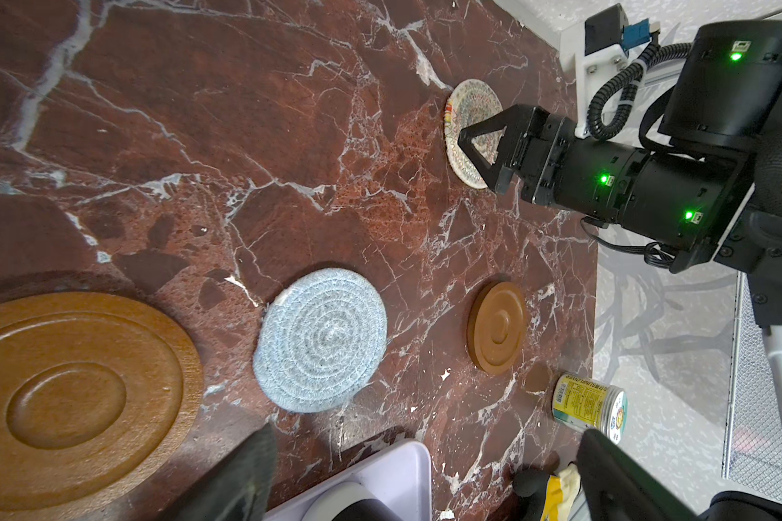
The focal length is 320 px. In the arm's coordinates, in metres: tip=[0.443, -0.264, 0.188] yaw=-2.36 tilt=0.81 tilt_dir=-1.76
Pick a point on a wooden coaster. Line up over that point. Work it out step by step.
Wooden coaster: pixel (89, 378)
Where the gripper would land: (261, 337)
Gap right in the picture ≈ -0.083 m
Gap up in the picture ≈ -0.006 m
Picture right, in the arm's axes = (cos(yaw), sin(yaw)) = (cos(-2.36), sin(-2.36)) = (-0.710, -0.704)
Picture up, in the arm's axes = (-sin(yaw), cos(yaw)) = (0.704, -0.710)
Move = gap right × picture right + gap up × picture up = -0.083 × (-0.710, -0.704) + (-0.006) × (0.704, -0.710) = (0.055, 0.063) m
Goal = tip + move = (0.443, -0.264) + (0.055, 0.063) = (0.498, -0.201) m
Length of the move = √(0.055² + 0.063²) = 0.084 m
Lined up to begin with (within 0.02 m)? 0.084 ≥ 0.02, so no
